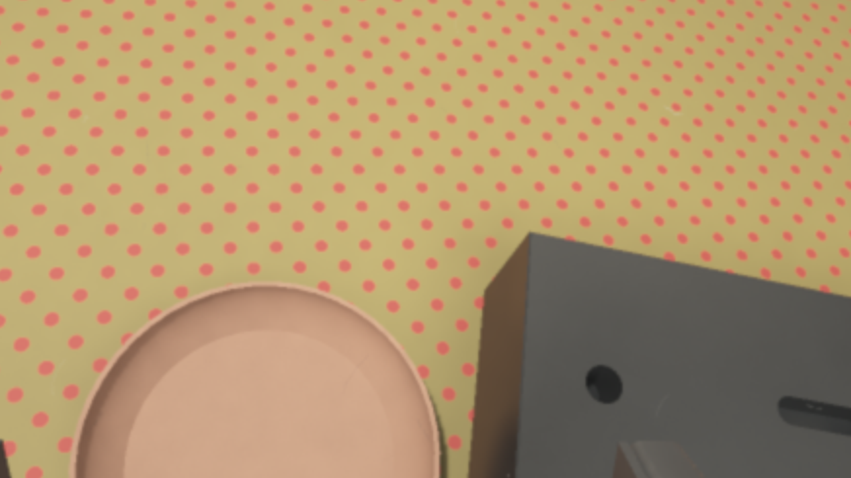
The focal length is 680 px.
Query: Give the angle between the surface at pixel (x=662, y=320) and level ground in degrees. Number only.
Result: 0
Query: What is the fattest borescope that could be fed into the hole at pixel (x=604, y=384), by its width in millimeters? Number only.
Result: 10
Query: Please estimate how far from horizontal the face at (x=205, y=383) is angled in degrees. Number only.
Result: 0
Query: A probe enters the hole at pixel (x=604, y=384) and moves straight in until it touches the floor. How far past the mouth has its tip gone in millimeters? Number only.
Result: 14
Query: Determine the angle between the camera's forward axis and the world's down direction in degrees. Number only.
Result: 28
